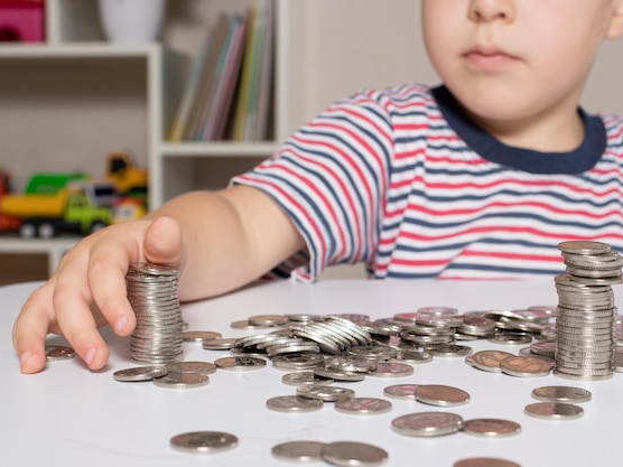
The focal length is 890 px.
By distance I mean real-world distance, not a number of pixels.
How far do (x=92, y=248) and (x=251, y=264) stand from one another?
0.29 m

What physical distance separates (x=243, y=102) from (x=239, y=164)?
31 cm

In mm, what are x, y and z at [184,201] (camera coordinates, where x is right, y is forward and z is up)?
(-138, 965, 35)

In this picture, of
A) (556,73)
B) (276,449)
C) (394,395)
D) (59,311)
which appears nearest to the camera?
(276,449)

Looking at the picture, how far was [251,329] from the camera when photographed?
28.7 inches

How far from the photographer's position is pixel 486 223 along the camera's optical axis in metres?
1.23

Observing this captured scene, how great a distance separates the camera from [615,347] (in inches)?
23.5

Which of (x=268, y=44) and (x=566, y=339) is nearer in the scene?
(x=566, y=339)

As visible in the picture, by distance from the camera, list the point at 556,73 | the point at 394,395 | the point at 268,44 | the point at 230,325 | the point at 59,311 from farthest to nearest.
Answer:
1. the point at 268,44
2. the point at 556,73
3. the point at 230,325
4. the point at 59,311
5. the point at 394,395

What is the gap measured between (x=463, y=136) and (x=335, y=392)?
0.86 meters

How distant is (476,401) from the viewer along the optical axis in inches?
19.9

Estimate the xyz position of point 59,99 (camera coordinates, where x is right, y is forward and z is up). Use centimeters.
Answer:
(-76, 270, 41)

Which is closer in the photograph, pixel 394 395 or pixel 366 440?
pixel 366 440

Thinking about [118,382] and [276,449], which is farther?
[118,382]

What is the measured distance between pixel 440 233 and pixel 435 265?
5 centimetres

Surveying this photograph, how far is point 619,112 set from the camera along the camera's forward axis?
95.3 inches

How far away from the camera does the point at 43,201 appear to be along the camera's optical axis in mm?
2361

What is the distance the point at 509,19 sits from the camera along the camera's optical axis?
1.18 m

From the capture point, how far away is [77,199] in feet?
7.77

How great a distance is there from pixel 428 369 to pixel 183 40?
217 cm

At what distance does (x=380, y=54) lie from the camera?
97.8 inches

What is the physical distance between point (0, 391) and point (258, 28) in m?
1.86

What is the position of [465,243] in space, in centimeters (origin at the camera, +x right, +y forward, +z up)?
(21, 122, -1)
